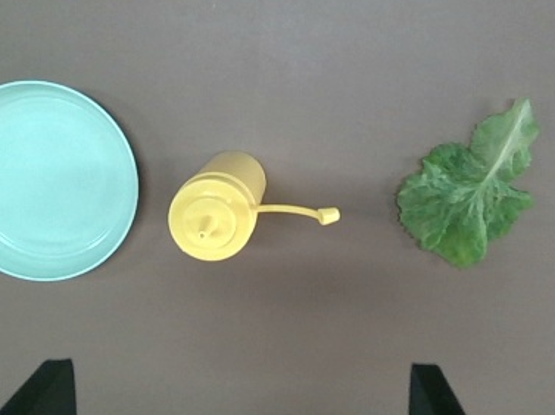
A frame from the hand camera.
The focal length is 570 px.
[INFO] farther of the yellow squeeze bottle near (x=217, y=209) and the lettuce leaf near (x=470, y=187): The lettuce leaf
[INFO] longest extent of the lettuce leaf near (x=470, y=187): 16 centimeters
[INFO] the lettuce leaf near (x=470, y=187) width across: 10 centimeters
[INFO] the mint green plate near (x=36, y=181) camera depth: 57 centimeters
